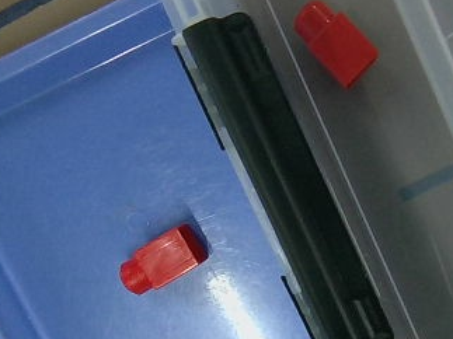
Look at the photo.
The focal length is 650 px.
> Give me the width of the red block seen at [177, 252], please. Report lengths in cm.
3.0
